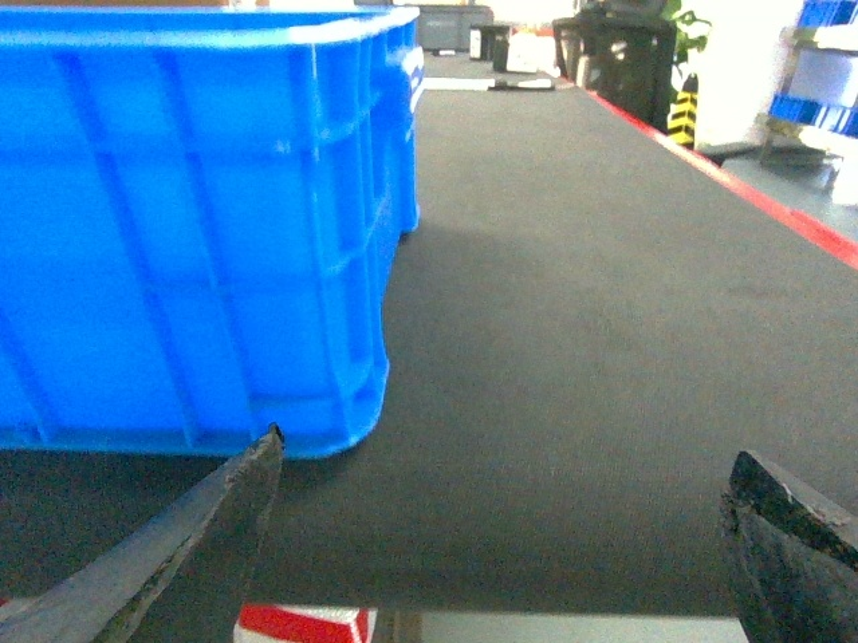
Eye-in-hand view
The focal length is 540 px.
Query: distance from camera to the box near (x=188, y=227)? (Unit: centimeters)
Result: ~18.0 centimeters
Query: From the wrist cam's point of view, where is the box near (x=188, y=227) relative to the gripper's aim, horizontally and vertically? (Unit: centimeters)
Result: 9.5 centimeters left, 1.1 centimeters up
